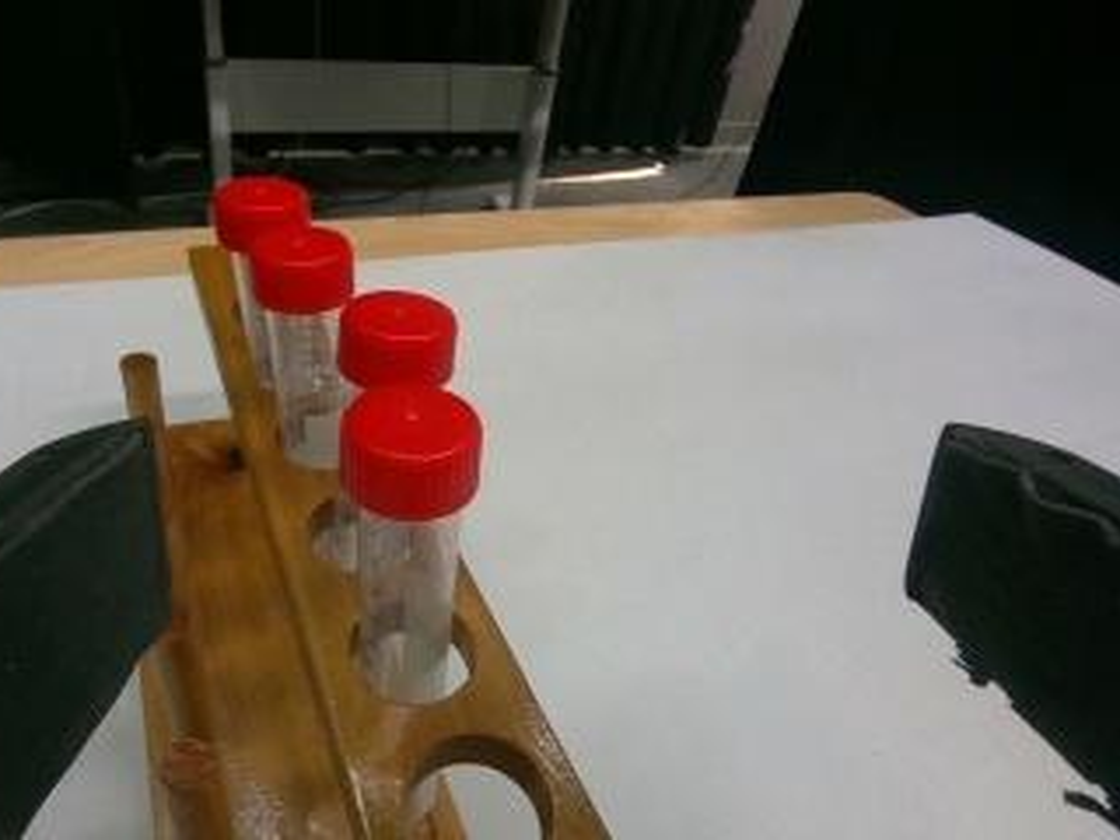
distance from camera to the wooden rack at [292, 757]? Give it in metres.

~0.188 metres

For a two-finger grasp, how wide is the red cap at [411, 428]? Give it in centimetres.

~2.0 centimetres

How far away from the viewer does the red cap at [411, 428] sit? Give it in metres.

~0.109 metres

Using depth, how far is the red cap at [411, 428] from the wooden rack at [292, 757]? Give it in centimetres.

~11.9 centimetres

